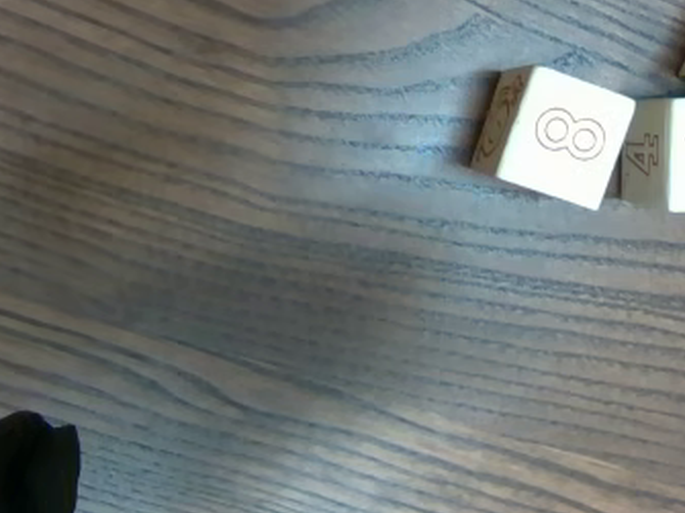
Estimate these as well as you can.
Next, the distance between the point at (610,420) and the point at (246,45).
Options: 16.5 centimeters | 11.0 centimeters | 7.4 centimeters
16.5 centimeters
the point at (3,9) further than 7.5 centimeters from cam
Options: Yes | No
Yes
is the point at (546,97) more distant from the lens than the point at (395,191)
Options: Yes | No
No
Estimate the real-world distance between the point at (546,97) and the point at (3,9).
Options: 14.8 centimeters | 29.2 centimeters | 3.8 centimeters | 7.5 centimeters
14.8 centimeters
How far does the point at (344,256) lie from the point of view of this shot?
Options: 79.3 centimeters | 10.1 centimeters | 39.9 centimeters | 20.1 centimeters
20.1 centimeters
The point at (587,27) is how far from the camera?
Options: 19.2 centimeters | 32.7 centimeters
19.2 centimeters
What's the z-distance of the point at (246,45) from the camera?
Options: 18.7 centimeters | 9.9 centimeters
18.7 centimeters
Where along the depth axis is the point at (610,420), counting from the camera?
Options: 11.7 centimeters | 40.6 centimeters | 21.7 centimeters
21.7 centimeters
